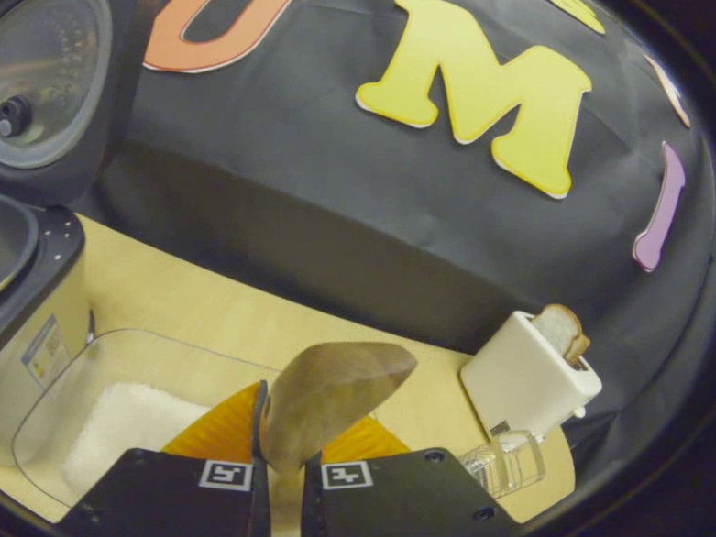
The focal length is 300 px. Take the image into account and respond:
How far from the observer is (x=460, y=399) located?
42.3cm

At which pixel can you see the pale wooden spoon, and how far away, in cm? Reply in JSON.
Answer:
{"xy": [330, 390], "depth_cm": 7.5}

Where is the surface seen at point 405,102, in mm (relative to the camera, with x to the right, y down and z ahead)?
(86, -267, 373)

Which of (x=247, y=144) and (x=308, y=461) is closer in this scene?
(x=308, y=461)

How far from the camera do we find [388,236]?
0.44 meters

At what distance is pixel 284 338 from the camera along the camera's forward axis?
390 mm

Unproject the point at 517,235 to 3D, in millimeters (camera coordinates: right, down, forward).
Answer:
(252, -58, 420)

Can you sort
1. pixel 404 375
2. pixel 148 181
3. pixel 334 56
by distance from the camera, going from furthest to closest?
pixel 148 181 → pixel 334 56 → pixel 404 375

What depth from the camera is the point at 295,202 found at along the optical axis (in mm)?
425

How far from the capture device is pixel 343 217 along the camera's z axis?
430 mm

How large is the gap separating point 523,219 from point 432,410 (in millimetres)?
336

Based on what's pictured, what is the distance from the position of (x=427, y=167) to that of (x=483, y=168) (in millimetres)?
87

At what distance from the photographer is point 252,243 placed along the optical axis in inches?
18.21

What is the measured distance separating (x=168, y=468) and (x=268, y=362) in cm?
29.2

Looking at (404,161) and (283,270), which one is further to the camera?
(283,270)

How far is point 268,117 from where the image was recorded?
0.38m

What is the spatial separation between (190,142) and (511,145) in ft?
1.63

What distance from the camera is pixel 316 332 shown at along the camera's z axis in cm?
43.3
